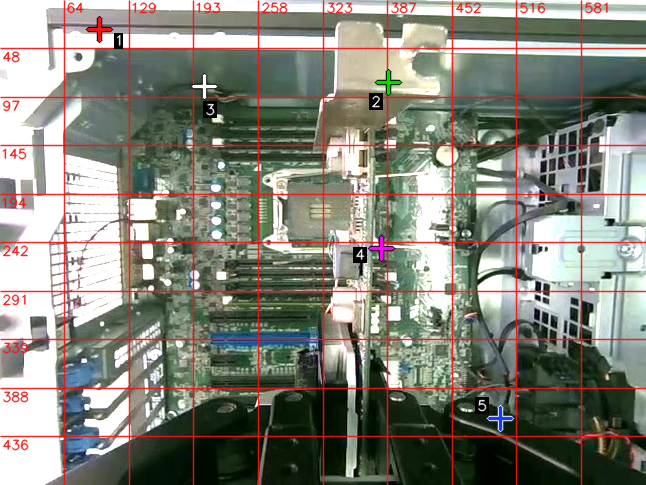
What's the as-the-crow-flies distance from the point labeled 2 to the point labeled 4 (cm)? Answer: 27.4 cm
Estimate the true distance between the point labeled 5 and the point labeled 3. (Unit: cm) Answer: 28.8 cm
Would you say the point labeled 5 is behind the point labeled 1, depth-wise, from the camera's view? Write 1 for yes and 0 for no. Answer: 0
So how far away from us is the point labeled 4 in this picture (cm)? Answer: 36.0 cm
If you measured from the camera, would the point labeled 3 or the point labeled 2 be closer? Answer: The point labeled 2
